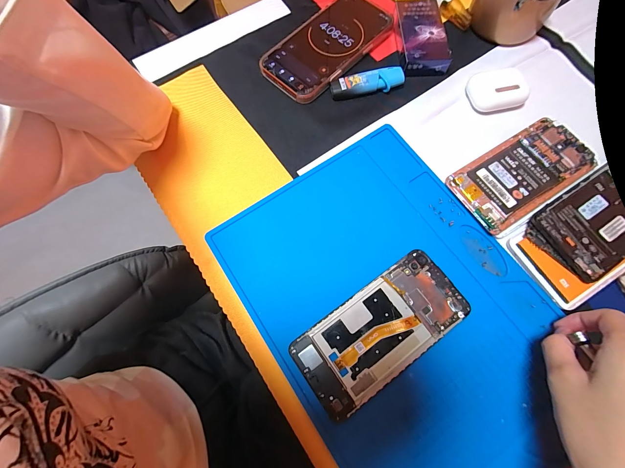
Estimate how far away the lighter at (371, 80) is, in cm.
31.3
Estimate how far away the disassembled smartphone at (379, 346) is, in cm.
23.6
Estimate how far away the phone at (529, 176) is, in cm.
27.6
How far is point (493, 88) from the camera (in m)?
0.29
